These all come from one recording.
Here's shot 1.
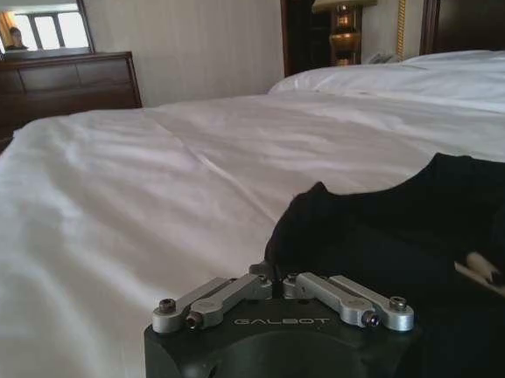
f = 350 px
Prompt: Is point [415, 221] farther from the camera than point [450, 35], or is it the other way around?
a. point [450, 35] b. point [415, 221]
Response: a

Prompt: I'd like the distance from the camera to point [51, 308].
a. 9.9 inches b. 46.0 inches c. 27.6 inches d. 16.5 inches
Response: a

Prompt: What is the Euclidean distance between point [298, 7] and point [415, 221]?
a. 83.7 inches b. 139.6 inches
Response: b

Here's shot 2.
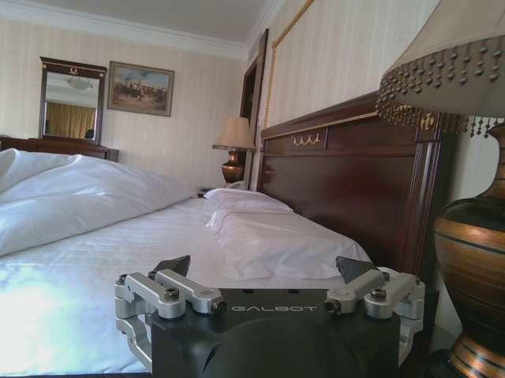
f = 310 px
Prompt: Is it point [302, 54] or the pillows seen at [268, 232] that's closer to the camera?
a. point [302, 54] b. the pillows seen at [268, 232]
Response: b

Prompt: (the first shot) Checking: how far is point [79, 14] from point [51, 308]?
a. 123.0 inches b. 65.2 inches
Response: a

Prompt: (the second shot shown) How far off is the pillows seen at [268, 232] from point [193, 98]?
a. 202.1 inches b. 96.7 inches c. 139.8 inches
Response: c

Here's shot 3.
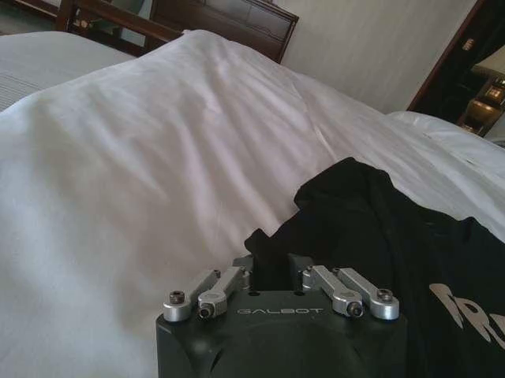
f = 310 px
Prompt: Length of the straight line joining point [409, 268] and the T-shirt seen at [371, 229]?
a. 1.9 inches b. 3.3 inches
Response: a

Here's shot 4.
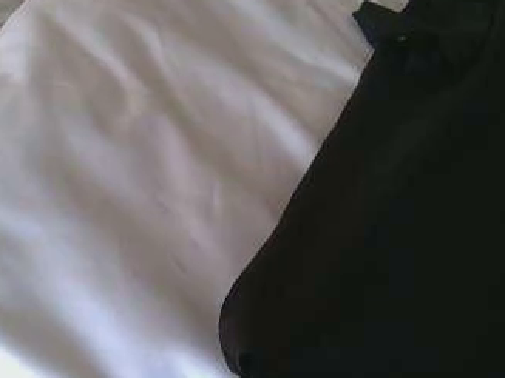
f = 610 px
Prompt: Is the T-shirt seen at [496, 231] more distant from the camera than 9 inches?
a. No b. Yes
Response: b

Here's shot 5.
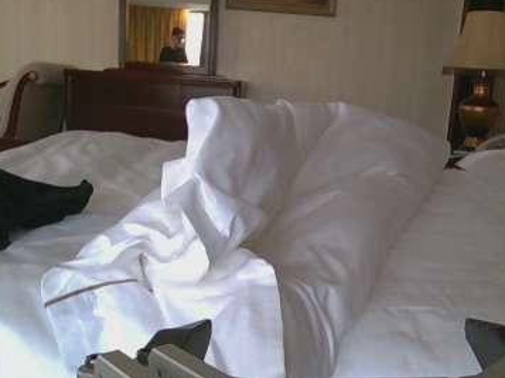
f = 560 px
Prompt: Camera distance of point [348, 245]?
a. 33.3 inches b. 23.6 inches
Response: a

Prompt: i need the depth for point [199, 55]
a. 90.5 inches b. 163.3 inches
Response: b

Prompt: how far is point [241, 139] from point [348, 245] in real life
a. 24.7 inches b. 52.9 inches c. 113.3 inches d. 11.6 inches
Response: d

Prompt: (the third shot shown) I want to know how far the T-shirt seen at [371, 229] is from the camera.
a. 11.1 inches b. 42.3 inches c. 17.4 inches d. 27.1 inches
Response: a

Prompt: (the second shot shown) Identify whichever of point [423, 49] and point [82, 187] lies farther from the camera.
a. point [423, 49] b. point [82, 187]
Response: b

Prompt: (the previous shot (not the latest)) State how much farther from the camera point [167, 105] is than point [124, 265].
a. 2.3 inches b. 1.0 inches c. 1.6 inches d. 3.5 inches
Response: d

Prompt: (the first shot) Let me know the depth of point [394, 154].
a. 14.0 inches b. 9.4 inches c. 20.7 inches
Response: c

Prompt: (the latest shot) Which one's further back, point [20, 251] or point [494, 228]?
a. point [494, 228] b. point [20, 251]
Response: a

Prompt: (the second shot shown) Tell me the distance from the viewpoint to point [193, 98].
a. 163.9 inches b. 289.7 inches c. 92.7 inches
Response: a

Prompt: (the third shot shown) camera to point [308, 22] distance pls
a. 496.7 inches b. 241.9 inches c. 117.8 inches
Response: c

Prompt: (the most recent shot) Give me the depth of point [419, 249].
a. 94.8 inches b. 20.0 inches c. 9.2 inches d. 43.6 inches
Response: d

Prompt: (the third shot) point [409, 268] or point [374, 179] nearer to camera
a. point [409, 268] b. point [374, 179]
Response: a

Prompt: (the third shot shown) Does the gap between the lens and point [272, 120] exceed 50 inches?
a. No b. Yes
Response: a

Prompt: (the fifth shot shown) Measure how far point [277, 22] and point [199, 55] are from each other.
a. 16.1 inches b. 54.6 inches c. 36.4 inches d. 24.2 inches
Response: d

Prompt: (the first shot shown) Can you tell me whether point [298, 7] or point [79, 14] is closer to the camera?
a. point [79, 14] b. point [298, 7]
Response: a

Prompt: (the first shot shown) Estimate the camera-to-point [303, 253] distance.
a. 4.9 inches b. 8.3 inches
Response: b

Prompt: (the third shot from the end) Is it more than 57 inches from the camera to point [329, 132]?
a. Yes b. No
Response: b

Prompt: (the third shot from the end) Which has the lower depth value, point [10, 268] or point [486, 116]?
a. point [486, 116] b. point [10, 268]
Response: b

